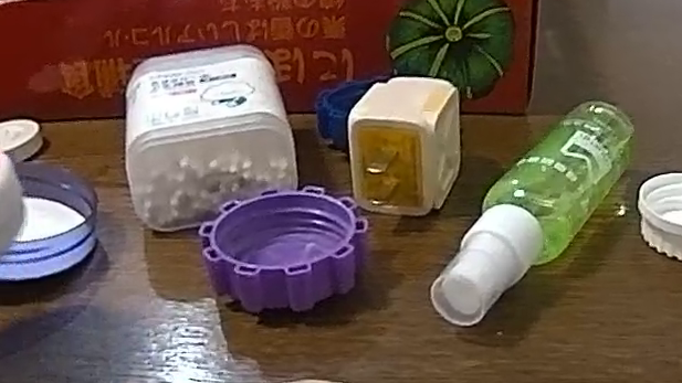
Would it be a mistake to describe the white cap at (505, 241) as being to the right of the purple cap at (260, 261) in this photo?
No.
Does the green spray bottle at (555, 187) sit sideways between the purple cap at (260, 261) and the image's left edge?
No.
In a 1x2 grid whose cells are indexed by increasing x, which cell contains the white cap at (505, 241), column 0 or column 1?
Column 1.
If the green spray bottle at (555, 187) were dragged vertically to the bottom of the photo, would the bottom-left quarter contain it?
No.
